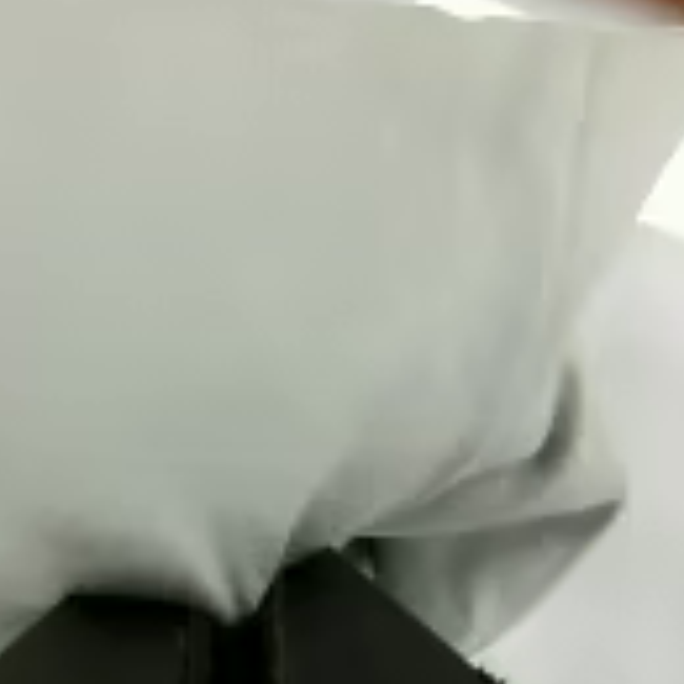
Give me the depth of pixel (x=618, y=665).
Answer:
The depth is 58.4 cm.
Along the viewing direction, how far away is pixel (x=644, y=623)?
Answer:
The camera is 59.6 cm from pixel (x=644, y=623).
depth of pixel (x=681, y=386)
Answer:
63.1 cm.
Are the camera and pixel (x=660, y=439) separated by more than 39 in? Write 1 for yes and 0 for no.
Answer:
0
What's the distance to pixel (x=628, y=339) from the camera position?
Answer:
It's roughly 61.9 cm from the lens.
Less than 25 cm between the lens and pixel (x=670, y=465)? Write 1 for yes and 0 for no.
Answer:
0
